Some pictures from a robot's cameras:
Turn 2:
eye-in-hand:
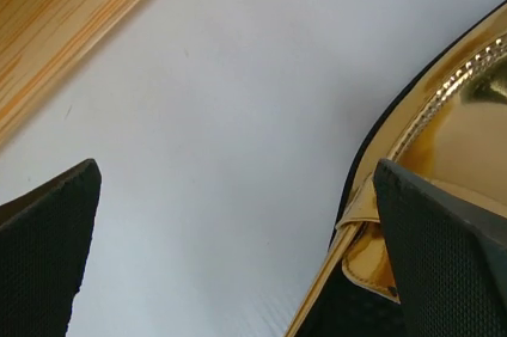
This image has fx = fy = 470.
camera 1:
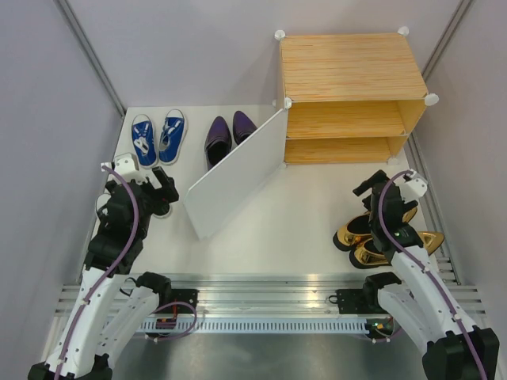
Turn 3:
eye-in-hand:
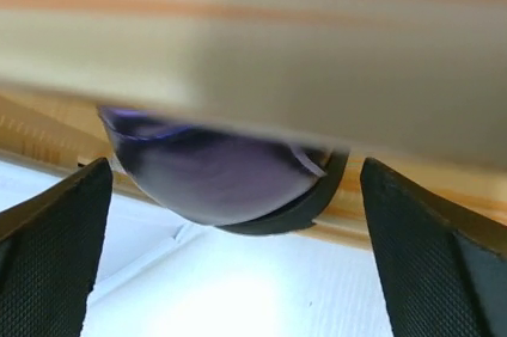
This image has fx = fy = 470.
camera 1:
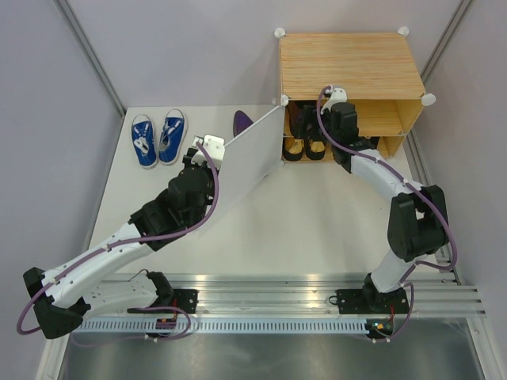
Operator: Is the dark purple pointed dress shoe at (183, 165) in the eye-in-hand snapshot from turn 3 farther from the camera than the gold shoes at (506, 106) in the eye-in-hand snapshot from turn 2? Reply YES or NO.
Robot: NO
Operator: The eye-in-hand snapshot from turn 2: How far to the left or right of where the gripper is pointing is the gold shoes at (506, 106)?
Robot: right: 12.1 cm
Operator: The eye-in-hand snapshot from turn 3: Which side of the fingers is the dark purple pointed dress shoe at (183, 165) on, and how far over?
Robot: left: 1.4 cm
